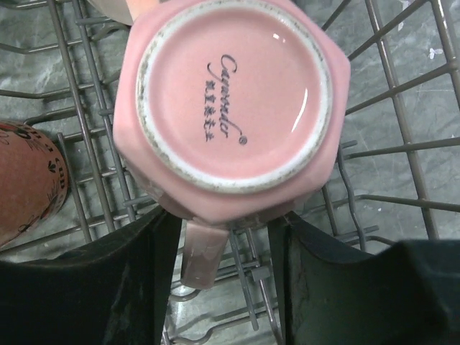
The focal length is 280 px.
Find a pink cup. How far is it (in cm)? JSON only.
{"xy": [231, 106], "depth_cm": 6.9}
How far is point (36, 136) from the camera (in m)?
0.159
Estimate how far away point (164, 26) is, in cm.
6.6
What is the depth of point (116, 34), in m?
0.185
